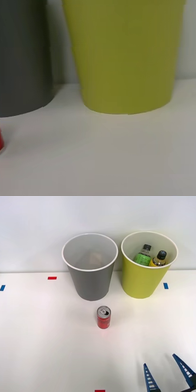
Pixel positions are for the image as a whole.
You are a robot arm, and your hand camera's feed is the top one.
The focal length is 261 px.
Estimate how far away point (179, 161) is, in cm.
28.8
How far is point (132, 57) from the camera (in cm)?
36.4
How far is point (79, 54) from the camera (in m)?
0.407
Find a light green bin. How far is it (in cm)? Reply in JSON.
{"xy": [124, 21], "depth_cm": 33.9}
